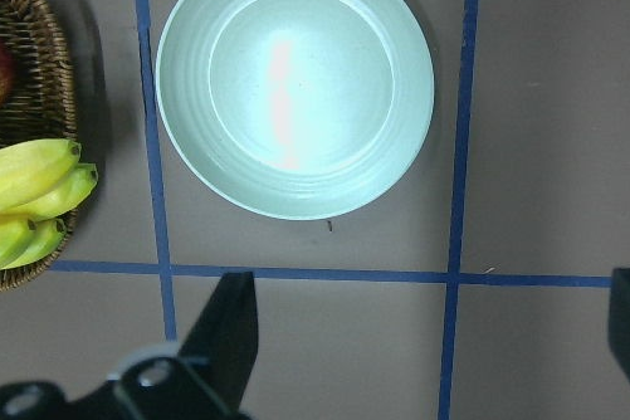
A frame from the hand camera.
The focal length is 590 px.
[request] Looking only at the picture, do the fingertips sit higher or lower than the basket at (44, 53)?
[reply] lower
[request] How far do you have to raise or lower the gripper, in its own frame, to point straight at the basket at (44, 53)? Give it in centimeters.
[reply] 4.5 centimeters up
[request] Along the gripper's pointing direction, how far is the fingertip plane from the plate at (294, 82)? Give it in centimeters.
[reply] 28.2 centimeters
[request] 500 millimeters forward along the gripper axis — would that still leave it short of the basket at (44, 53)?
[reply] no
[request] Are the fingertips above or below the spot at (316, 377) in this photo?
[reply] above
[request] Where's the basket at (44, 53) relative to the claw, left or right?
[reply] left
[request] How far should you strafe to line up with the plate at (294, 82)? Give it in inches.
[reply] 3.5 inches to the left
